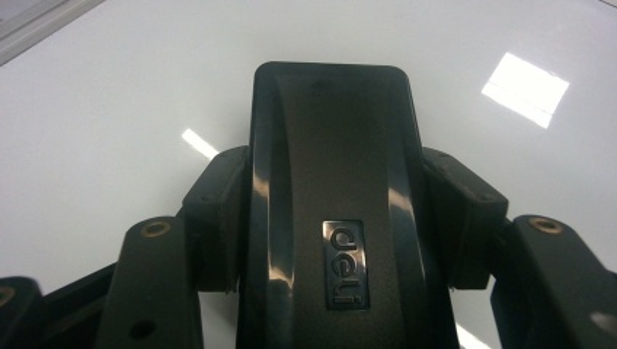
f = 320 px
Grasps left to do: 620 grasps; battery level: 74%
Input: Find the depth of the spot at pixel 463,89. Use inches.
Output: 5.1in
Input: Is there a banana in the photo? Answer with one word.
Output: No
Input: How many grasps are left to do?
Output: 620 grasps
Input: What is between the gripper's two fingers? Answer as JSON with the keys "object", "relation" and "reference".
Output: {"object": "black object with a deli logo", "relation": "between", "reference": "gripper fingers"}
Input: Is the distance from the camera to the spot at pixel 523,77 greater than the distance to the black eraser @ 335,204?
Output: yes
Input: For the log: distance between the spot at pixel 463,89 and the black eraser @ 335,204 (inches)?
Output: 3.5in
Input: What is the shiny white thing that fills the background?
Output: It is a flat, glossy white surface that reflects the lights.
